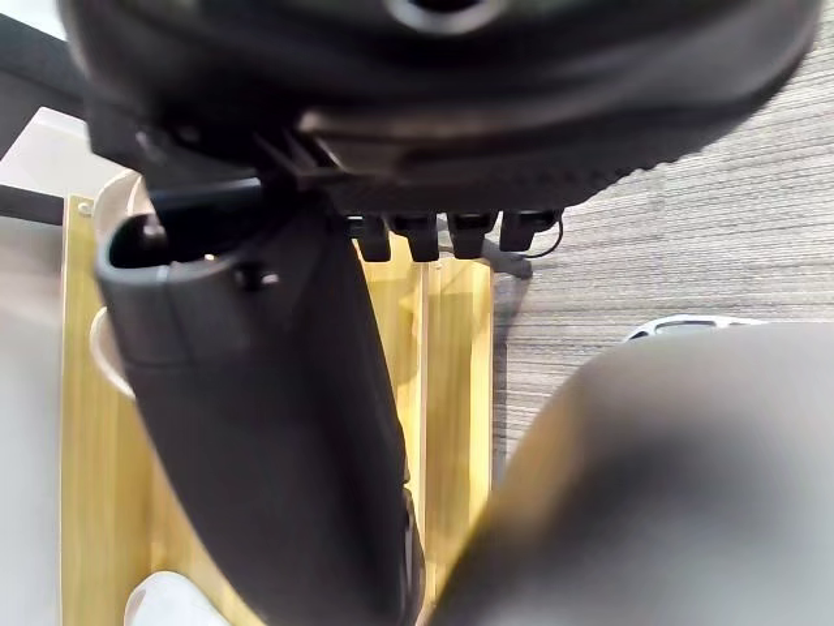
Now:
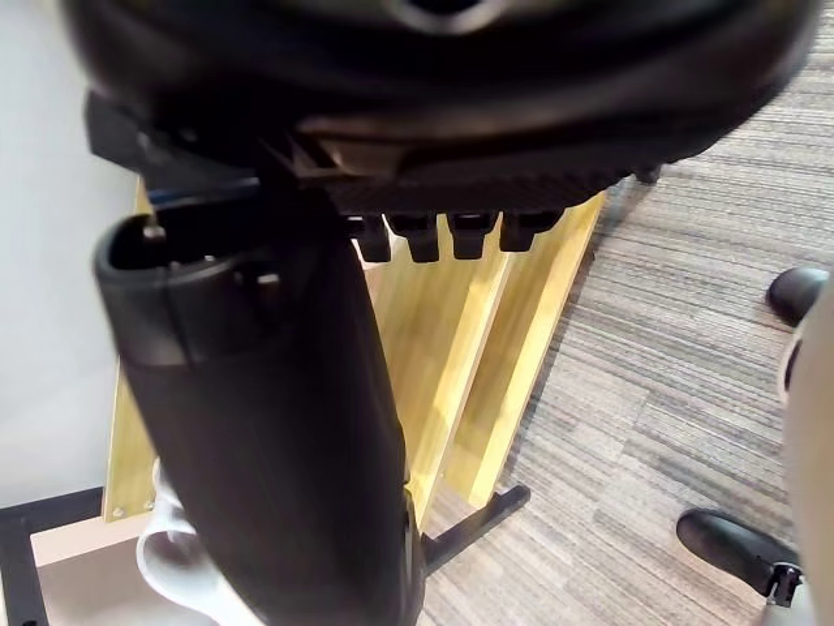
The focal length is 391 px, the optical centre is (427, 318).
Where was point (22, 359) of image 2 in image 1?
out of view
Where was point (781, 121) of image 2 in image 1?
[606, 208]
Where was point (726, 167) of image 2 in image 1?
[580, 251]
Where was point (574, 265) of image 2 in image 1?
[488, 362]
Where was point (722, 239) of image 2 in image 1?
[599, 307]
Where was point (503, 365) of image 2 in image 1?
[457, 471]
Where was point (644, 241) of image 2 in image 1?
[541, 324]
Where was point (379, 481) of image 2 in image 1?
on the gripper
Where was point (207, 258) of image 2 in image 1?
on the gripper
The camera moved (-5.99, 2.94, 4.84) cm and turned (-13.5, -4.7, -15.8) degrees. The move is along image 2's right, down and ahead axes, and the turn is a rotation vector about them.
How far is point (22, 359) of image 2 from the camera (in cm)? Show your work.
Same point in image 1: out of view, so can't triangulate
Depth ≈ 29.9 cm
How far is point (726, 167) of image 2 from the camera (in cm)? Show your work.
Same point in image 1: (580, 251)
Lens distortion: small
With the camera's turn undone = (580, 251) rotated by (13.5, 4.7, 15.8) degrees = (656, 202)
Shift in x = 656 − 726 = -70 px
Pixels from centre = 656 − 427 = 229 px
Depth = (focal length × move right − pixels from centre × move ahead) / shift = (391 × (-5.99) − 229 × 4.84) / (-70) = (-2342.09 − 1108.36) / (-70) = -3450.45 / (-70) = 49.3 cm
